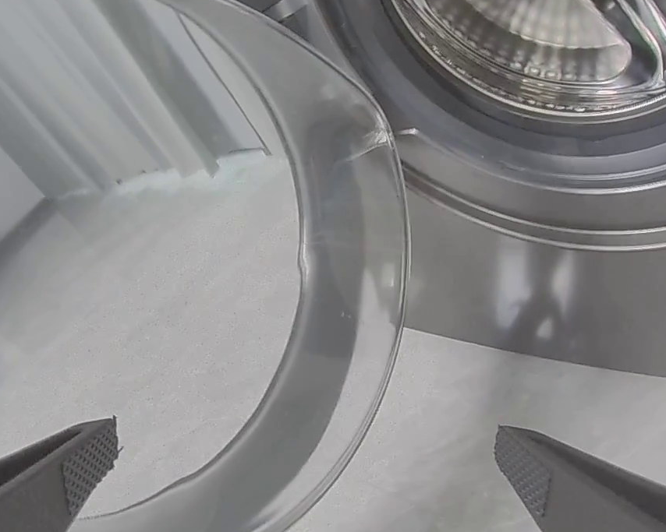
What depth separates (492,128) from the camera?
32.2 centimetres

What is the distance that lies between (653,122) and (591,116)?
57 millimetres

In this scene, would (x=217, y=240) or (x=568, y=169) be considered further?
(x=217, y=240)

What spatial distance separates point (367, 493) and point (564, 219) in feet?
1.340

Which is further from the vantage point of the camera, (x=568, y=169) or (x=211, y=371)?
(x=211, y=371)

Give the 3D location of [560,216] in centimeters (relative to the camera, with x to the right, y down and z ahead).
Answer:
(19.5, -4.0, 32.5)

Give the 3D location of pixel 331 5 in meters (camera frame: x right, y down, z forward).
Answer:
(0.002, -0.205, 0.283)

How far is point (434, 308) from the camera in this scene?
546mm

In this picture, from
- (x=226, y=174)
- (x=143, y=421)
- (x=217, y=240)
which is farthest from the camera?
(x=226, y=174)

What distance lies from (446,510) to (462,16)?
63.5cm

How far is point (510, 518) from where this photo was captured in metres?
0.406

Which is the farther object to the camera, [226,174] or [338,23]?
[226,174]

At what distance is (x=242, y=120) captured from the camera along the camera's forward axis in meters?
1.297

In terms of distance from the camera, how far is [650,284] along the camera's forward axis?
32.3cm

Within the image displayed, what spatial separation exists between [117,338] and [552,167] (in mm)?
1108

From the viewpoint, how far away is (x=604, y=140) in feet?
0.908

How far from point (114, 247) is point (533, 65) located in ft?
5.080

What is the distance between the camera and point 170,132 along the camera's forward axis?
1.309m

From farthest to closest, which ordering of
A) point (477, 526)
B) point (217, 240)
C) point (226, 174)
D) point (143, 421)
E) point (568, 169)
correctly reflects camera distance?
point (226, 174), point (217, 240), point (143, 421), point (477, 526), point (568, 169)

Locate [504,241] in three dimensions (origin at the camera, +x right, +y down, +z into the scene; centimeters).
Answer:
(16.7, -2.2, 38.3)

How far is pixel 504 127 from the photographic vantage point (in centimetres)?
32.7

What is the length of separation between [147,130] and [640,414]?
1554 millimetres

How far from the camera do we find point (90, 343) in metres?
1.075
